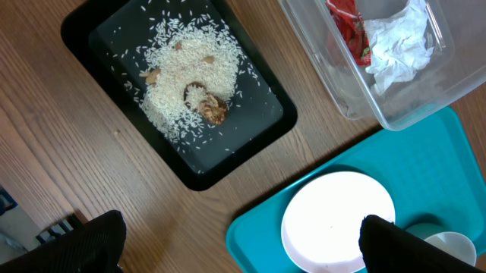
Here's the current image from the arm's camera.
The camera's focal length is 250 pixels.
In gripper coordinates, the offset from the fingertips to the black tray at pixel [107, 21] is 7.0 in left, 2.7 in up and 11.1 in forward.
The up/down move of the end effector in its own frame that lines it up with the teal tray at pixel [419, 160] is 5.4 in down.
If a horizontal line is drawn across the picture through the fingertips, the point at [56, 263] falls below it.
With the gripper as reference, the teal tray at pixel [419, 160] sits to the right.
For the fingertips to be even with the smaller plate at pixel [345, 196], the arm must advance 9.7 in.
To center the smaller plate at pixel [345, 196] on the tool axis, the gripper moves 6.5 in right and 7.5 in down.
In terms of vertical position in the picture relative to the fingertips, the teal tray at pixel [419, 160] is further up.
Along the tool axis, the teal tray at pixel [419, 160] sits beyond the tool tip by 10.8 in.
